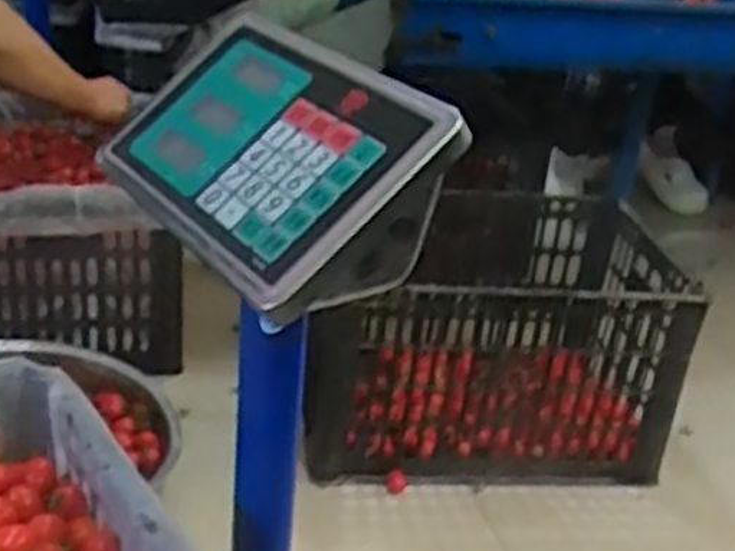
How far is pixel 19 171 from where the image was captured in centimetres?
167.6

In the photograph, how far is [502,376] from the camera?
1330 millimetres

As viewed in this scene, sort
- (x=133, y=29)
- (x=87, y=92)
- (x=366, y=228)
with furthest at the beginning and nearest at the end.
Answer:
(x=133, y=29)
(x=87, y=92)
(x=366, y=228)

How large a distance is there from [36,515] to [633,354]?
88.8 centimetres

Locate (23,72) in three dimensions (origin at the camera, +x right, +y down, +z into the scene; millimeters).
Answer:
(-499, -294, 1492)

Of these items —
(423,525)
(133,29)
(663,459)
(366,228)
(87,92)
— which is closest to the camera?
(366,228)

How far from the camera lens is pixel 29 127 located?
1802 millimetres

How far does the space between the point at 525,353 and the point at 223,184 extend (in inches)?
31.90

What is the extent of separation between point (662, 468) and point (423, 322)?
385 millimetres

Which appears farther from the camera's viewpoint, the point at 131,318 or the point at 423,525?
the point at 131,318

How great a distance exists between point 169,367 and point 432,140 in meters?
1.057

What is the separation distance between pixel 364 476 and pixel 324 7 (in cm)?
88.0

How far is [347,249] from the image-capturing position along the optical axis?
1.784ft

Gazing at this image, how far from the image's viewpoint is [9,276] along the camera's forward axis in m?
1.440

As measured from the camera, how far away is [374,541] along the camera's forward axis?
1232 mm

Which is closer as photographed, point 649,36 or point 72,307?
point 72,307

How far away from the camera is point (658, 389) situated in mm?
1392

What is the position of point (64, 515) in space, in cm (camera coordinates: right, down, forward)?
(-21.8, 17.2, 72.7)

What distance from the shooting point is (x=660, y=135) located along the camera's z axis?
8.255 ft

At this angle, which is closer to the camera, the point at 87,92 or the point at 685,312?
the point at 685,312

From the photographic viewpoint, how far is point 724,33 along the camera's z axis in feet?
5.672

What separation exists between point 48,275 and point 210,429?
334mm

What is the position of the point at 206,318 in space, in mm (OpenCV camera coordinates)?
(-240, 64, 1528)
